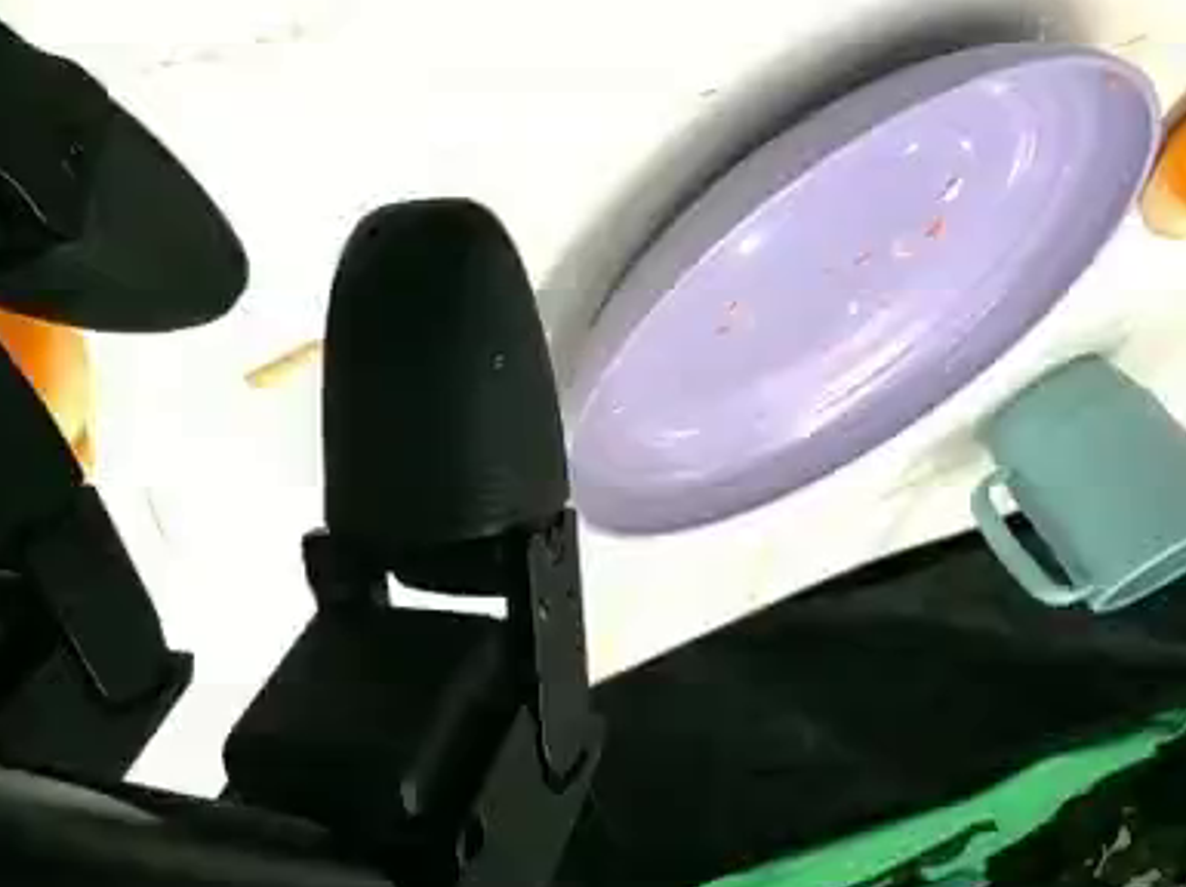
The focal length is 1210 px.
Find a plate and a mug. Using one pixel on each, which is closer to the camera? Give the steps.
Plate: at (904, 232), depth ≈ 35.8 cm
Mug: at (1122, 494), depth ≈ 51.0 cm
Depths: 35.8 < 51.0
Answer: plate
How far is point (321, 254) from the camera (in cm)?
27.0
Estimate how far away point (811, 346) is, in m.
0.401
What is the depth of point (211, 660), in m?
0.423
